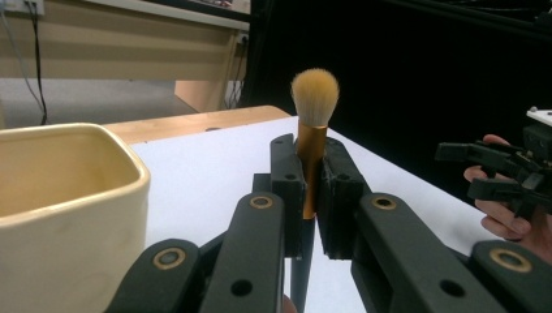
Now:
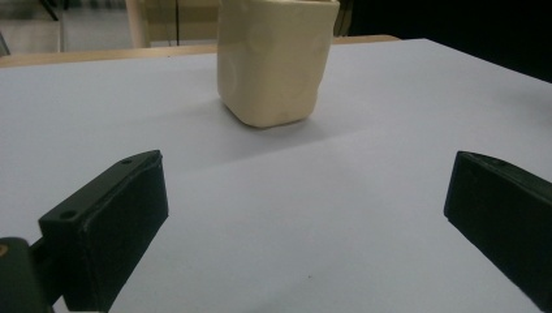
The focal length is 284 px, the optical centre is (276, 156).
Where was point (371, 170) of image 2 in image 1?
out of view
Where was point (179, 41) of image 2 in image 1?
[41, 80]
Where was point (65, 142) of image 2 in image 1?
out of view
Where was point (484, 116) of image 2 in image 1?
hidden
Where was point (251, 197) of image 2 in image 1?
out of view
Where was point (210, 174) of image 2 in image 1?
out of view
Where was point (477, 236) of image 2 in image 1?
on the gripper
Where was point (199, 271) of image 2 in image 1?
out of view
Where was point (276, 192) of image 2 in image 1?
out of view
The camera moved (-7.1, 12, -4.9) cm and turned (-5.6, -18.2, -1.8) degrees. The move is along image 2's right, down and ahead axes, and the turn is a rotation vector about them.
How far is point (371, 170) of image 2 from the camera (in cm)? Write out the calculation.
In image 1: out of view, so can't triangulate
Depth ≈ 24.5 cm
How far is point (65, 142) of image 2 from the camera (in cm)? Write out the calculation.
In image 1: out of view, so can't triangulate
Depth ≈ 22.4 cm
